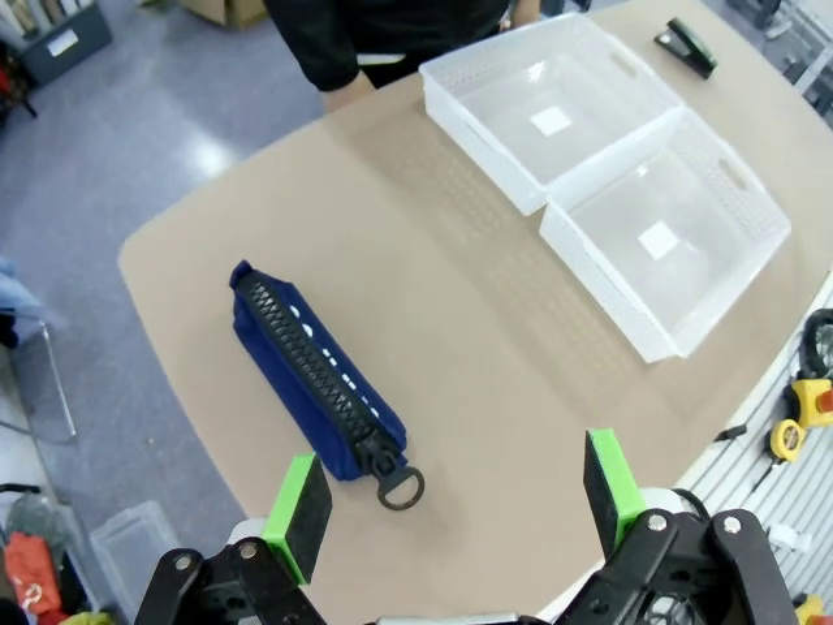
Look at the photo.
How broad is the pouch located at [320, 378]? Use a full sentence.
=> Side to side, the width of the pouch located at [320, 378] is about 7.8 cm.
